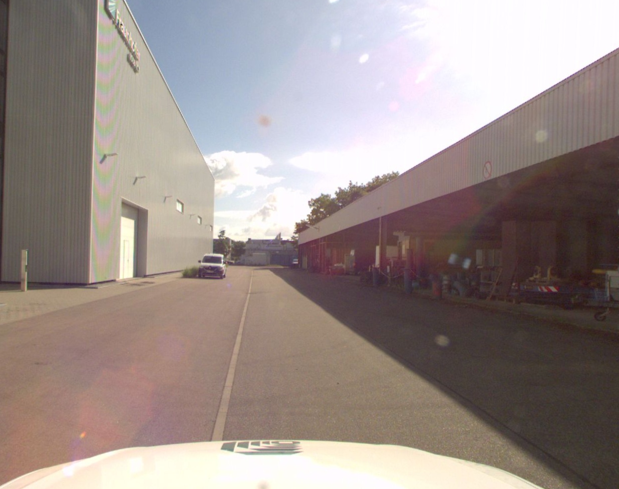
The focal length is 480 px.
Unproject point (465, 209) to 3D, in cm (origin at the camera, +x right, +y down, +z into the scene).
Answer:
(1043, -233, 3503)

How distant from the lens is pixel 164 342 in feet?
26.8

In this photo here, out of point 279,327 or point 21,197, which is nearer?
point 279,327

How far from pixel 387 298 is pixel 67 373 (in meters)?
14.4

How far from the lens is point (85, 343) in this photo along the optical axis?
25.2ft

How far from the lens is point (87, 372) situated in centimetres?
582

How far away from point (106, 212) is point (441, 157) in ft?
49.0

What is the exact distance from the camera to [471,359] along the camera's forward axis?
7486mm

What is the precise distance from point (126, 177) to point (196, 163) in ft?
102

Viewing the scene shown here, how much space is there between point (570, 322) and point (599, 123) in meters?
4.30

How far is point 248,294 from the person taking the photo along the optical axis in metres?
21.4

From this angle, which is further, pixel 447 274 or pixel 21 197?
pixel 447 274

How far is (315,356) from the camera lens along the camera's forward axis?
7533 millimetres

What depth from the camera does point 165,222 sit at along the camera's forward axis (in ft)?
120

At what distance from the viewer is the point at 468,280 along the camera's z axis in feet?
66.7

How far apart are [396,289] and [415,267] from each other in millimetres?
1807

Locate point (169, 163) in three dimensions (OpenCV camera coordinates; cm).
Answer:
(-1150, -647, 3816)

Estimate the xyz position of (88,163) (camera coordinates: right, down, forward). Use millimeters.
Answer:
(-9579, -3427, 19859)

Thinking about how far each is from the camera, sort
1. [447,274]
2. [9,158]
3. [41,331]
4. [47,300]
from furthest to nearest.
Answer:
[447,274] > [9,158] > [47,300] > [41,331]

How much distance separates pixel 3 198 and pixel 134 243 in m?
10.8

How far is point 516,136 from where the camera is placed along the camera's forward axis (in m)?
14.4

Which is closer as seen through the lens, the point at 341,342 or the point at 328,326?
the point at 341,342

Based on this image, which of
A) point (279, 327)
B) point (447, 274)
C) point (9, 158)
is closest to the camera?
point (279, 327)
